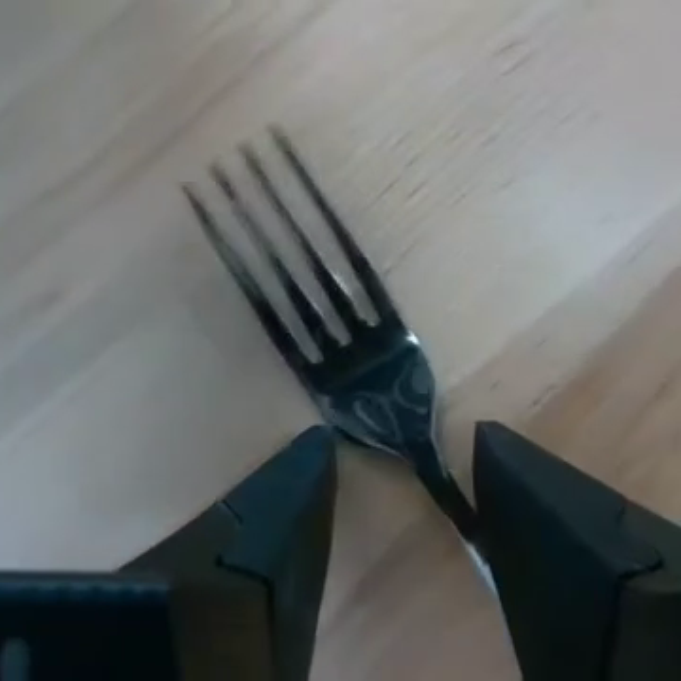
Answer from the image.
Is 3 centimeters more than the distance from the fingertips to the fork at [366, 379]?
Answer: yes
